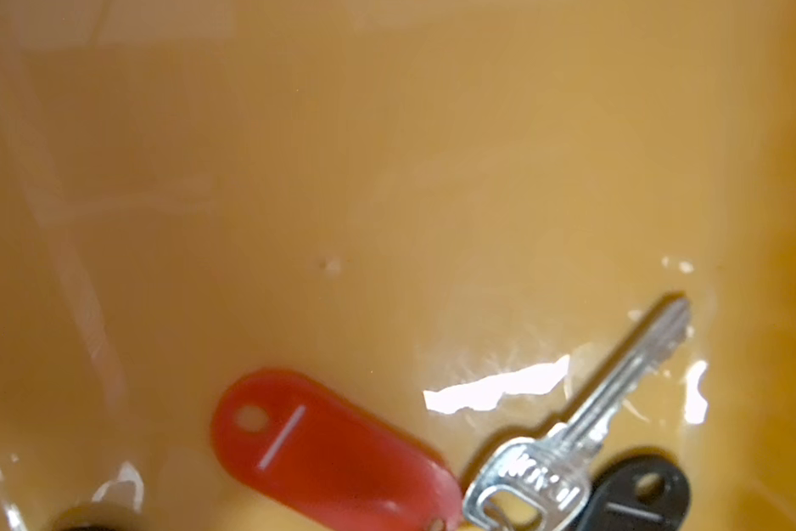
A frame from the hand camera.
Input: If I tell a helper to swap the silver key at column 535, row 469 with the red-tagged key at column 298, row 444, in which direction would they carry the red-tagged key at column 298, row 444 across the image, right or left?
Output: Right
Input: Interpolating halfway from the silver key at column 535, row 469 toward the red-tagged key at column 298, row 444, is the new point to the right or left of where you started?
Output: Left
